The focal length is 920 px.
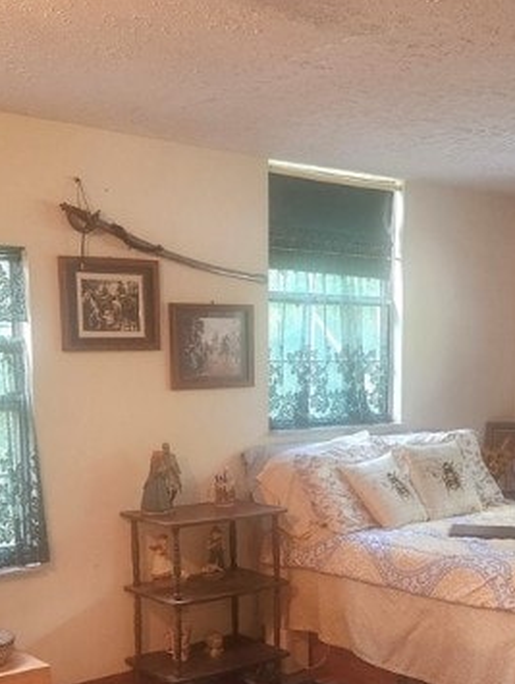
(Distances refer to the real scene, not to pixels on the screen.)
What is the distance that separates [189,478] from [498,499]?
1.70m

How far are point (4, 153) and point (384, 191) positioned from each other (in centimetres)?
218

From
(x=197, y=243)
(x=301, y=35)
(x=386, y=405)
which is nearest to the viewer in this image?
(x=301, y=35)

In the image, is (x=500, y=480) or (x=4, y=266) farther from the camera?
(x=500, y=480)

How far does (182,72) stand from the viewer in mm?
3238

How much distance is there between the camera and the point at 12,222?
3.87 meters

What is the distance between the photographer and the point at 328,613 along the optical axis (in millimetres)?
4043

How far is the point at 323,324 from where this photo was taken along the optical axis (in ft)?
16.2

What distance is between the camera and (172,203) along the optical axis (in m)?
4.36

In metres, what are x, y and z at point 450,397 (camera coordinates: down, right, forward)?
(0.34, 1.17, 5.50)

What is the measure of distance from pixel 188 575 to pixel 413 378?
1.84 meters

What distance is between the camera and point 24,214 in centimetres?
390

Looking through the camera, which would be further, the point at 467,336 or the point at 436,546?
the point at 467,336

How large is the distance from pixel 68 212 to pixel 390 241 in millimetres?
1970

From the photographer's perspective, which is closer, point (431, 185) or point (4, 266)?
point (4, 266)

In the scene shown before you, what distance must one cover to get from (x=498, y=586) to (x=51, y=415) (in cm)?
197

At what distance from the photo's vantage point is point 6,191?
386 centimetres

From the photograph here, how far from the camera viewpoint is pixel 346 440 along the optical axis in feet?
15.1

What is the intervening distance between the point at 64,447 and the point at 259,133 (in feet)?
5.24

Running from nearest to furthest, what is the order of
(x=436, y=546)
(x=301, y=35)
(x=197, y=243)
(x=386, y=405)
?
(x=301, y=35)
(x=436, y=546)
(x=197, y=243)
(x=386, y=405)

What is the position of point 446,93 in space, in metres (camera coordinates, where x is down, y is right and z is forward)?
(-0.89, 0.69, 3.47)

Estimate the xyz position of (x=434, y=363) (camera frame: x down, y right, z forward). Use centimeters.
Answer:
(13, 105, 540)

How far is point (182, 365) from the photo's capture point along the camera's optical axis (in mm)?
4334
